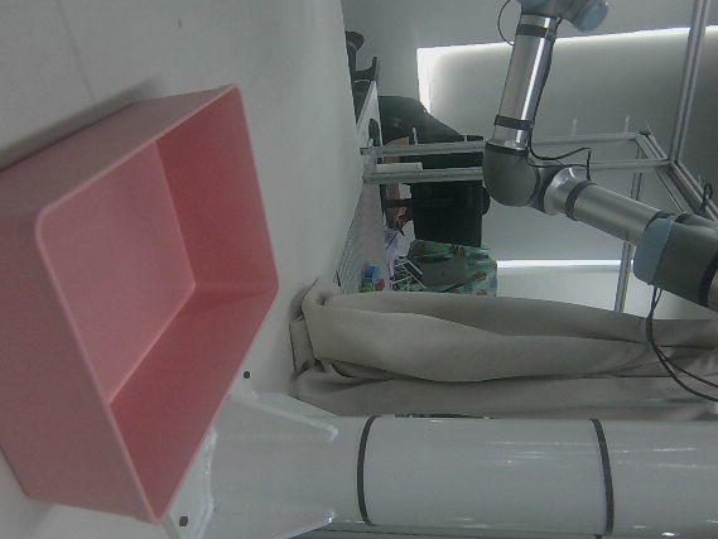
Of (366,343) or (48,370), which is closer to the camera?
(48,370)

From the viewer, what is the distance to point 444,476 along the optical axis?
0.64m

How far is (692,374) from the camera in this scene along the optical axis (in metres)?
0.95

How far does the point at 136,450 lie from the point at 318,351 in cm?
57.8

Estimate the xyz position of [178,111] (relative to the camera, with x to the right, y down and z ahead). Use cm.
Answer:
(-14.8, -13.0, 48.0)

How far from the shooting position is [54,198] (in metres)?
0.31

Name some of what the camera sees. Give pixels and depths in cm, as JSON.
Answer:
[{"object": "basket", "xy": [135, 336], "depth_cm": 56.7}]

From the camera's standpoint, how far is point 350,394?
3.408ft

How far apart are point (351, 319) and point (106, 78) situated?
58.4cm

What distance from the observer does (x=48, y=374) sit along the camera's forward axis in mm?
349

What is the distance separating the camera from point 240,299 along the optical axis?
66.1 cm

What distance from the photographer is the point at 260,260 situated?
661mm

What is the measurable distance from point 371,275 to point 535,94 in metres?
0.81

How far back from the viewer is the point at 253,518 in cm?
66.8

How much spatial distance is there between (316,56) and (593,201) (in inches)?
26.61

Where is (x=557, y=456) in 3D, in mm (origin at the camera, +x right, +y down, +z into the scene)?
(213, 201, 626)

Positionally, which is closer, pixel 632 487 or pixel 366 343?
pixel 632 487

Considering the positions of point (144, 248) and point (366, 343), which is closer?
point (144, 248)
